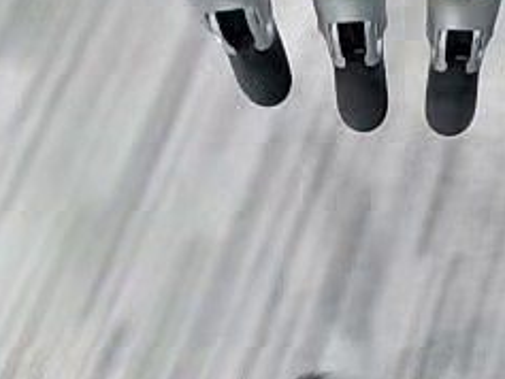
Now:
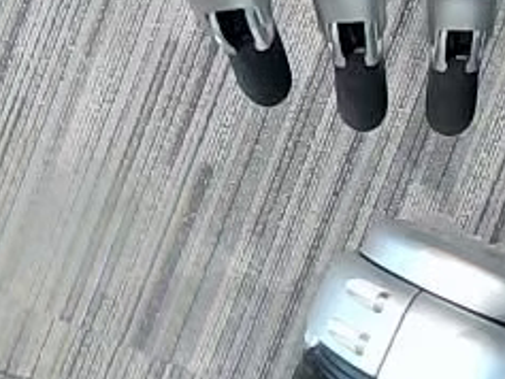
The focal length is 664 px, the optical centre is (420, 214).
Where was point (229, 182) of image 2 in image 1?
[143, 340]
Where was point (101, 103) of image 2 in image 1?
[12, 263]
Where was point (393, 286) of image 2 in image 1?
out of view
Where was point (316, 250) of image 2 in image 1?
out of view
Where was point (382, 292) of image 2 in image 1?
out of view
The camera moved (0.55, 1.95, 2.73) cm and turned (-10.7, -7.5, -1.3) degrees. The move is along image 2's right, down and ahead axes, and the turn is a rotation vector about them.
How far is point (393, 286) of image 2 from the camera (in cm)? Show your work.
Same point in image 1: out of view, so can't triangulate
Depth by eye ≈ 24.2 cm
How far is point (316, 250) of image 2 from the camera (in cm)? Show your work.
Same point in image 1: out of view, so can't triangulate
Depth by eye ≈ 55.1 cm
